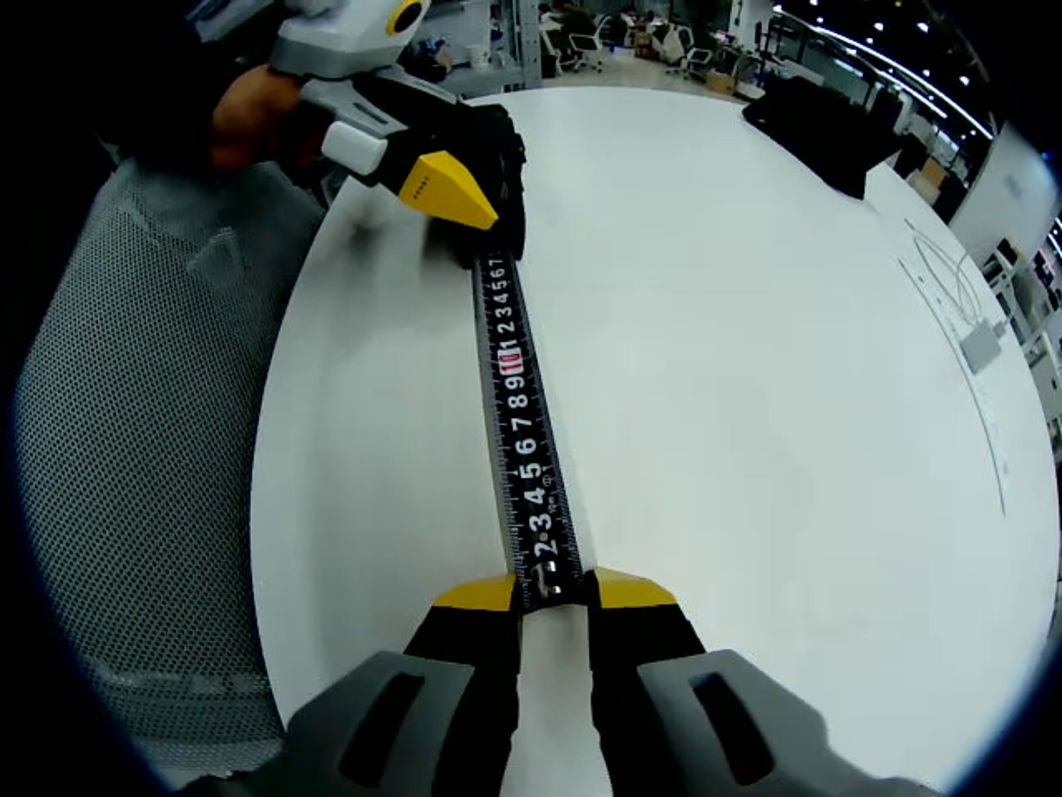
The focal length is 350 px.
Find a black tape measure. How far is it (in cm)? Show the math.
Location: (528, 482)
Opposite edges: (489, 438), (549, 425)
Size in pixels = √((549 - 489)² + (438 - 425)²) = 61 px
True size ≈ 2.4 cm
Depth = focal length × true size / size in pixels = 350 × 2.4 / 61 = 13.8 cm
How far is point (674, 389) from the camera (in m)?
0.155
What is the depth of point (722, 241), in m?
0.199
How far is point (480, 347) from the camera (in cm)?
16.1
